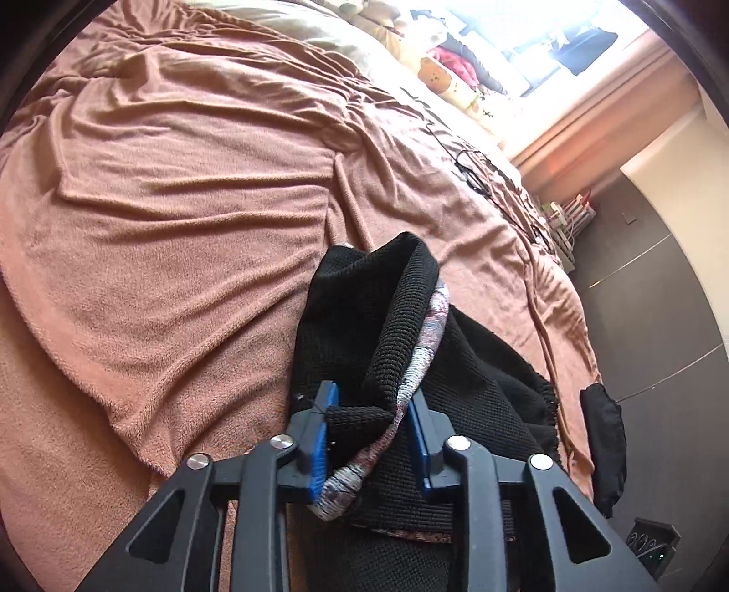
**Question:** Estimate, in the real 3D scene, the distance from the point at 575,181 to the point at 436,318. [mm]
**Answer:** 1916 mm.

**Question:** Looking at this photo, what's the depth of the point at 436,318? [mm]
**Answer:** 127 mm.

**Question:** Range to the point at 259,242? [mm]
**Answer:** 184 mm.

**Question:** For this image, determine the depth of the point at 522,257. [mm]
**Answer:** 454 mm.

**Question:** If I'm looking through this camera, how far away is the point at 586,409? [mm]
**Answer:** 408 mm.

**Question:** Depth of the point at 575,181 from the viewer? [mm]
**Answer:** 1250 mm.

